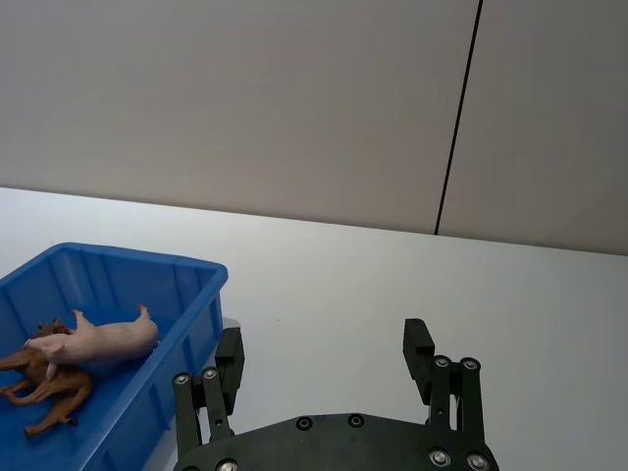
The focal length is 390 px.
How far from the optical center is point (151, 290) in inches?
14.47

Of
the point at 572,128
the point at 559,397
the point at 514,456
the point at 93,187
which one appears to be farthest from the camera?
the point at 93,187

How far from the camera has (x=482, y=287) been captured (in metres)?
0.440

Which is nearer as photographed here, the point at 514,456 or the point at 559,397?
the point at 514,456

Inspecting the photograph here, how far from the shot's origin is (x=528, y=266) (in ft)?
1.563

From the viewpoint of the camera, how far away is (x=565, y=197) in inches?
19.21

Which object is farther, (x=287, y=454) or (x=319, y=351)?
(x=319, y=351)

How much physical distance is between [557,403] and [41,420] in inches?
15.88

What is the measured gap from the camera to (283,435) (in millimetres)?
114

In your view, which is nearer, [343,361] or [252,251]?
[343,361]

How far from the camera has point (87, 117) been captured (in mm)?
566

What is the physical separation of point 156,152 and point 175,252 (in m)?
0.176

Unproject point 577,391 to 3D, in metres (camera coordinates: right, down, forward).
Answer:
(0.224, 0.132, 0.324)

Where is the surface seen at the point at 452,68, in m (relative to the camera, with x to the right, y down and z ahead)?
(0.163, -0.195, 0.447)

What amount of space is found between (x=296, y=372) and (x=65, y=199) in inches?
19.89

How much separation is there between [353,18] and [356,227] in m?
0.265

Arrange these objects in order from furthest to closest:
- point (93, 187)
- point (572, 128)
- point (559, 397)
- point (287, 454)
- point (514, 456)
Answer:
1. point (93, 187)
2. point (572, 128)
3. point (559, 397)
4. point (514, 456)
5. point (287, 454)

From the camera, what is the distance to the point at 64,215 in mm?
569

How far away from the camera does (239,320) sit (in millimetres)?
390

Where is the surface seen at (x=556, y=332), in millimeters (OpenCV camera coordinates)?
(244, 97, 384)

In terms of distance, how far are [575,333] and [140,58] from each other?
0.608 metres

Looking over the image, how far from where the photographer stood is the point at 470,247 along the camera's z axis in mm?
512

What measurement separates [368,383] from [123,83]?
501 millimetres
